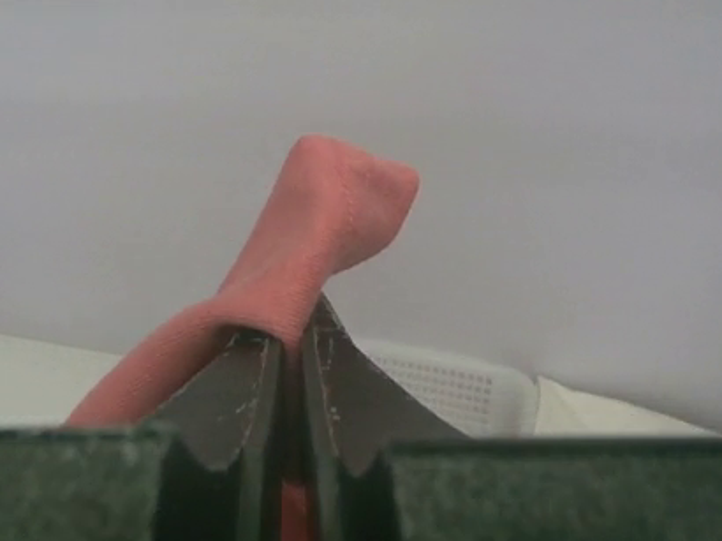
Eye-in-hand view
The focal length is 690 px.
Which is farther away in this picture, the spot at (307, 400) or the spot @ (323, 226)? the spot @ (323, 226)
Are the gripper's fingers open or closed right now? Closed, or nearly so
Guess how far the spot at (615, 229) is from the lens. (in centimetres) 71.3 centimetres
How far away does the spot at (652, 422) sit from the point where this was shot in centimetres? 81.2 centimetres
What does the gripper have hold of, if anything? It is holding a piece of pinkish-red fabric.
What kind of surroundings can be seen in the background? There is a plain, pale grey wall-like backdrop above a cream-coloured surface.
